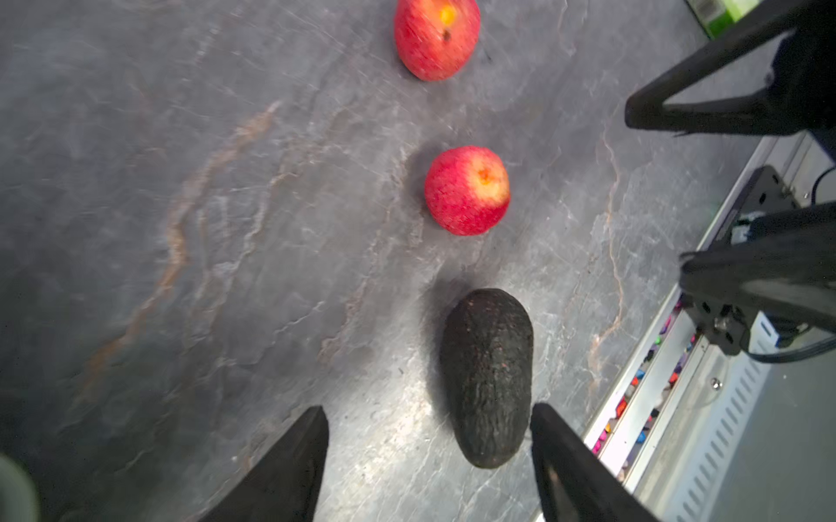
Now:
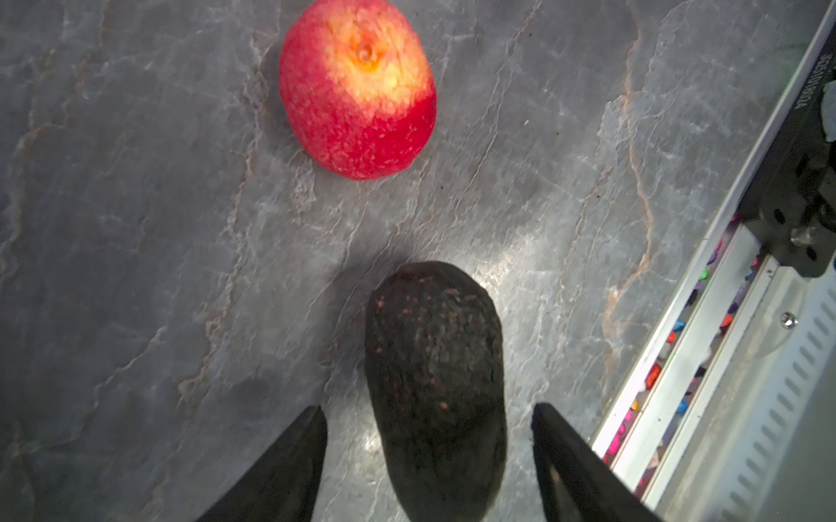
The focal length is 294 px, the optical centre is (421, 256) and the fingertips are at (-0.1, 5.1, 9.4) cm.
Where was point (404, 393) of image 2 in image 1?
[478, 360]
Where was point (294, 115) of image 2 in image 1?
[437, 196]
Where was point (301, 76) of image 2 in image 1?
[452, 181]
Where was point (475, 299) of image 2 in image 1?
[522, 311]
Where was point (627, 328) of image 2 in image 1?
[604, 366]
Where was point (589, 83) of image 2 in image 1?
[586, 202]
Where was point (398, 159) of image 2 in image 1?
[484, 228]
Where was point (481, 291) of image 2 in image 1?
[524, 309]
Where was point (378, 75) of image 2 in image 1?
[489, 187]
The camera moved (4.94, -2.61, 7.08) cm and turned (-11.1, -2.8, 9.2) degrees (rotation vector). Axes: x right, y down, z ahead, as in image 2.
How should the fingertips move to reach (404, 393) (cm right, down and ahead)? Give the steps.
In image 1: (478, 360)
Lens distortion: small
Corrected for the turn = (478, 360) rotated by (11.1, 2.8, -9.2) degrees = (501, 289)
Parallax in y = 289 - 393 = -104 px
Pixels from centre = 289 - 256 = 33 px
Depth = (focal length * move down - pixels from centre * move ahead) / parallax = (294 * (-2.61) - 33 * 7.08) / (-104) = (-767.34 - 233.64) / (-104) = -1000.98 / (-104) = 9.6 cm
Right of the camera: about -0.5 cm
Down from the camera: about 4.2 cm
From the fingertips = (right, down, depth) - fingertips = (-0.5, 4.2, 9.6) - (-0.1, 5.1, 9.4) = (-0.4, -0.9, 0.2) cm
Would the fingertips close on that exact spot? maybe
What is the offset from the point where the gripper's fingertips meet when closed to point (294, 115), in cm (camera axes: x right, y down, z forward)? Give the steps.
In image 1: (437, 196)
Lens distortion: small
Corrected for the turn = (437, 196) rotated by (11.1, 2.8, -9.2) degrees = (438, 130)
Parallax in x = 438 - 294 = 144 px
Pixels from centre = 438 - 421 = 17 px
Depth = (focal length * move right - pixels from centre * move ahead) / parallax = (294 * 4.94 - 17 * 7.08) / 144 = (1452.36 - 120.36) / 144 = 1332 / 144 = 9.2 cm
Right of the camera: about -4.0 cm
Down from the camera: about -4.2 cm
From the fingertips = (right, down, depth) - fingertips = (-4.0, -4.2, 9.2) - (-0.1, 5.1, 9.4) = (-3.9, -9.3, -0.2) cm
Would the fingertips close on that exact spot? no
